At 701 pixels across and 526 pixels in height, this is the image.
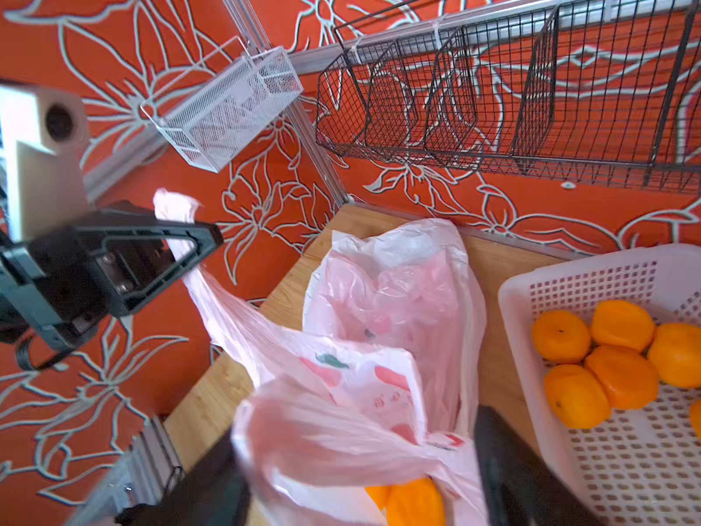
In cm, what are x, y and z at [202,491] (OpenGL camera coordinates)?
(-3.2, -4.7, -6.8)

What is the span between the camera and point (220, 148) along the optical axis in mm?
549

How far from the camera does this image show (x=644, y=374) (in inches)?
13.64

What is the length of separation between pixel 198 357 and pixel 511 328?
2.451ft

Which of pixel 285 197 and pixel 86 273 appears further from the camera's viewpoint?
pixel 285 197

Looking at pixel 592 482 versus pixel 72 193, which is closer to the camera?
pixel 72 193

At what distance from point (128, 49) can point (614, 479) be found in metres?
0.964

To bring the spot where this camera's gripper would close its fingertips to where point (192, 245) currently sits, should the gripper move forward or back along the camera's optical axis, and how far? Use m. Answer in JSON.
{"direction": "forward", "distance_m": 0.133}

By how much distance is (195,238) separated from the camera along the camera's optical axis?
22.6 centimetres

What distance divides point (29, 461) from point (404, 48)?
98.1 centimetres

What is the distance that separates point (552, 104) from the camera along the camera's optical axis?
383 mm

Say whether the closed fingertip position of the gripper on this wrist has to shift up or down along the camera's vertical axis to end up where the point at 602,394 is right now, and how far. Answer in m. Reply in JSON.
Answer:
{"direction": "down", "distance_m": 0.103}

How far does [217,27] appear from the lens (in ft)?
2.057

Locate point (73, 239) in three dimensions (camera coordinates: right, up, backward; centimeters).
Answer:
(-18.1, 1.5, -20.6)

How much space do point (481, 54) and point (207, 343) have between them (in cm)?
83.7

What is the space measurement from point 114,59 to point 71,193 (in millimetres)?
489

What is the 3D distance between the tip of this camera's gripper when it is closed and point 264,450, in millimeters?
35

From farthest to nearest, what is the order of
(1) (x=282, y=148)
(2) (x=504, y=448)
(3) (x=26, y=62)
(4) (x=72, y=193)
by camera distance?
(1) (x=282, y=148), (3) (x=26, y=62), (4) (x=72, y=193), (2) (x=504, y=448)

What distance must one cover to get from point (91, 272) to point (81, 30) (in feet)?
1.724

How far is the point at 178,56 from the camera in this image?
596 mm

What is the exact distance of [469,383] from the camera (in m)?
0.475

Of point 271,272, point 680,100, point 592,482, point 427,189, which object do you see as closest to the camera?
point 680,100

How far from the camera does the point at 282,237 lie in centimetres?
87.9

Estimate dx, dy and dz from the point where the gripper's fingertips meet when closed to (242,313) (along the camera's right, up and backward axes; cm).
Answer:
(-9.9, 0.9, -16.4)

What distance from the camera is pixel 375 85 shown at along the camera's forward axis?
0.567 meters

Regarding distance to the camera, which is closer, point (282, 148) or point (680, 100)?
point (680, 100)

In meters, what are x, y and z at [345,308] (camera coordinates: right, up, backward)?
(-0.009, -0.087, -0.613)
